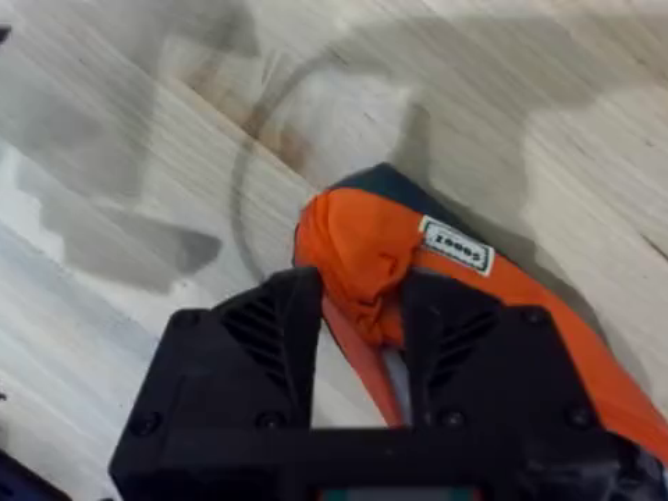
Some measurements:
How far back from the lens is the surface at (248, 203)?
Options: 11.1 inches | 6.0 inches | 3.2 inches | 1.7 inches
11.1 inches
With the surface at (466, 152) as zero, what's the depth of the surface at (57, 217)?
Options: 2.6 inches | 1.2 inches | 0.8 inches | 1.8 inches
1.8 inches
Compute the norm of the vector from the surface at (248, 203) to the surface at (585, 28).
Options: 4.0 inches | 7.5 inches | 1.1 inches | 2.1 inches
7.5 inches
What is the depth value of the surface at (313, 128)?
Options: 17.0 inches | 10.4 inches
10.4 inches
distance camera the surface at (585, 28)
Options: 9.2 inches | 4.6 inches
9.2 inches
